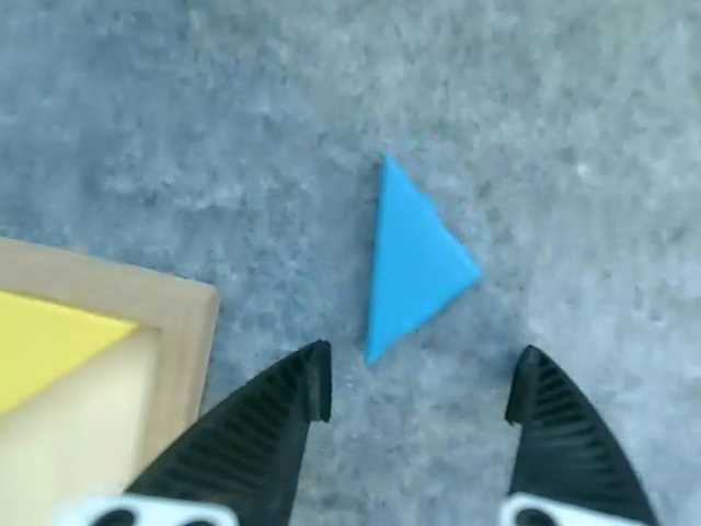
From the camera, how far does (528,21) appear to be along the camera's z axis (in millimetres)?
111

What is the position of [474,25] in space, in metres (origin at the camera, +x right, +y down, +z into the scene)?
(0.025, -0.053, 0.112)

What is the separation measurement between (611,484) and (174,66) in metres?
0.12

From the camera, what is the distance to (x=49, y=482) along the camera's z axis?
126mm

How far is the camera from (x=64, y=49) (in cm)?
11.4

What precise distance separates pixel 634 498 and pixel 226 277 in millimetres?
93

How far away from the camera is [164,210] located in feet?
0.39

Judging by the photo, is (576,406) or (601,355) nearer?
(576,406)

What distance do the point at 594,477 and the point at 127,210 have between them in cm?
11.2

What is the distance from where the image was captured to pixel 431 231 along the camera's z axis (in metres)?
0.11

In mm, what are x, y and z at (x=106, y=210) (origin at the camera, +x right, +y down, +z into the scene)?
(-61, -13, 119)

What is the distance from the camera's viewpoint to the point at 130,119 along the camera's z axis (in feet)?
0.38

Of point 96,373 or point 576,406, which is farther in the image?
point 96,373

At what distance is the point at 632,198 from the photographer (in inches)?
4.54

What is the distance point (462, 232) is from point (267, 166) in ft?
0.16

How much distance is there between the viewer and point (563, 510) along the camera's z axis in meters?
0.07

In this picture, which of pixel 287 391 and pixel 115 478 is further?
pixel 115 478

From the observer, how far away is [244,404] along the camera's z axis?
96 mm

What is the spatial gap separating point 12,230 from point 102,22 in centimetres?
5.4

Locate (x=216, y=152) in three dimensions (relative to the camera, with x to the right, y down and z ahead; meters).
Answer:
(-0.035, -0.026, 0.116)

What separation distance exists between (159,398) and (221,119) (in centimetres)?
6.6
